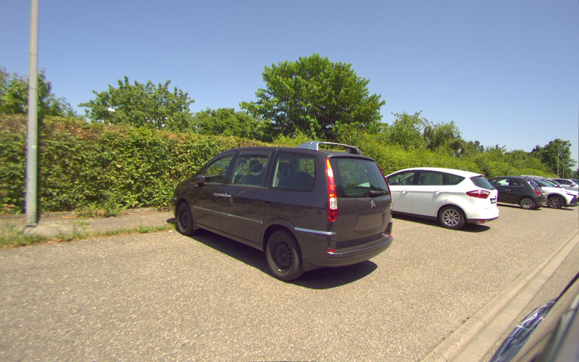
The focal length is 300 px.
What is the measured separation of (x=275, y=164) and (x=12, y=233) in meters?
4.26

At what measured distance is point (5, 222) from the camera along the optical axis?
5526mm

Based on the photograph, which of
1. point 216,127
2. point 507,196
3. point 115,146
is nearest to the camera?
point 115,146

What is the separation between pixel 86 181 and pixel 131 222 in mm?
1624

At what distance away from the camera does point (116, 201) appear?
713cm

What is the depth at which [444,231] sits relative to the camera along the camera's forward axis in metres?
7.57

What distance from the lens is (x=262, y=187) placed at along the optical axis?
4277mm

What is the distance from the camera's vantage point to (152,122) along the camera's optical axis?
16.9 meters

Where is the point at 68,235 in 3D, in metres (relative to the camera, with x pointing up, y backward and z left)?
(-0.94, -5.02, 3.64)

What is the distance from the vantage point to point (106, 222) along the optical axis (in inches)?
242

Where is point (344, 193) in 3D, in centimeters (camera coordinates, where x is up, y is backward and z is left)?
(-19, -359, -71)

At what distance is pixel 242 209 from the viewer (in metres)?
4.51

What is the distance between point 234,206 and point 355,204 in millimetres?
1946

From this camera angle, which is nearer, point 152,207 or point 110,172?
point 110,172

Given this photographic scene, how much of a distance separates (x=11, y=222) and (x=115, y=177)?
6.96 feet

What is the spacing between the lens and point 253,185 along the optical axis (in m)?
4.40

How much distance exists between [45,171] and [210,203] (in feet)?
12.7

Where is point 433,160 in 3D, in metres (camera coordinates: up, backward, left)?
(0.98, -17.93, -8.86)

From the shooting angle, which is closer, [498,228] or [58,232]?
[58,232]

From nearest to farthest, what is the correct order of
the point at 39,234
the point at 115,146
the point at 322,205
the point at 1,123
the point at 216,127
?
the point at 322,205, the point at 39,234, the point at 1,123, the point at 115,146, the point at 216,127

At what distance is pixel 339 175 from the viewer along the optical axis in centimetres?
364

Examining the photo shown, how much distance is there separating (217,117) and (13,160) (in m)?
33.5

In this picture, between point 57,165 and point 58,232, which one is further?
point 57,165
